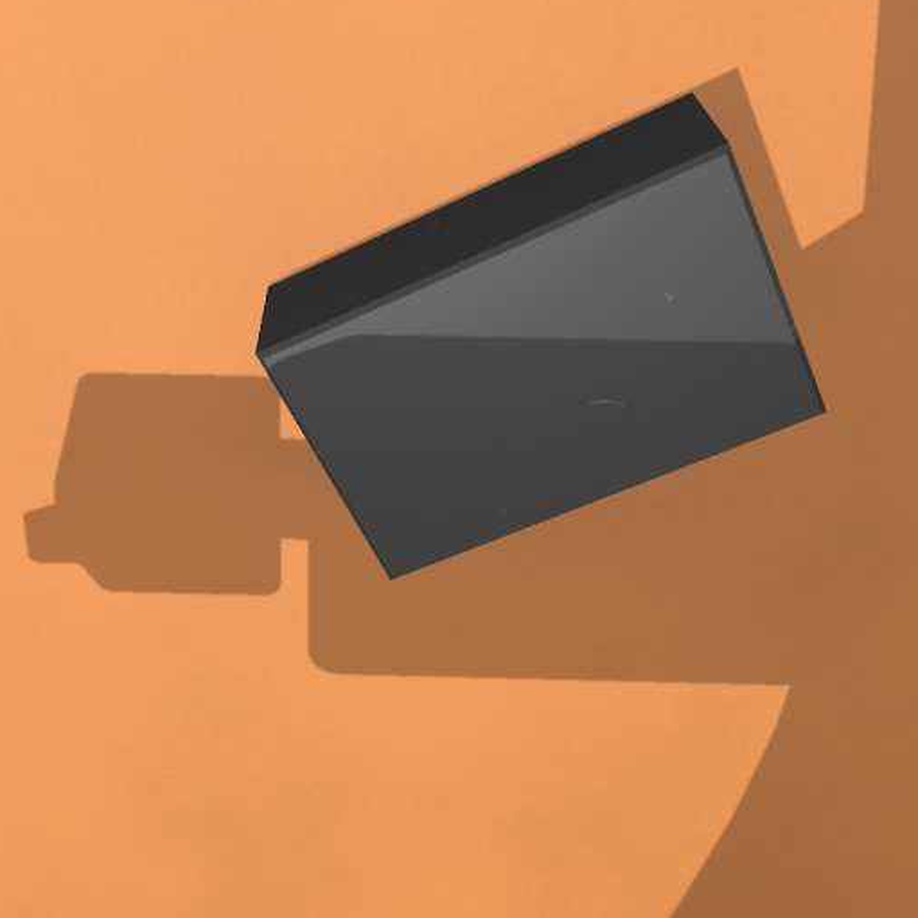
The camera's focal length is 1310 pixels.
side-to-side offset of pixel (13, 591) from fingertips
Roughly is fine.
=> left 2 inches
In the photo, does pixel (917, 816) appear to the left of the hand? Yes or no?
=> no
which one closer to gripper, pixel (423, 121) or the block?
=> the block
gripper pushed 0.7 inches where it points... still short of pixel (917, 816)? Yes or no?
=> yes
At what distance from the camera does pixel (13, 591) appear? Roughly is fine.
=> 7 inches
